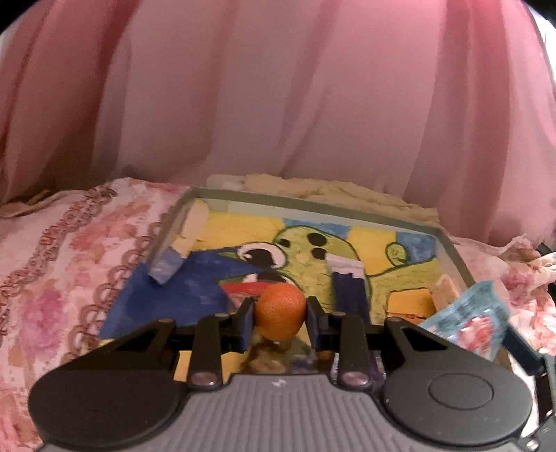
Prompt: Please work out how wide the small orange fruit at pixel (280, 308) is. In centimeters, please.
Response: 2.8 cm, roughly.

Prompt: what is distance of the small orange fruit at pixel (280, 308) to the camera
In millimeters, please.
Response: Close to 136 mm.

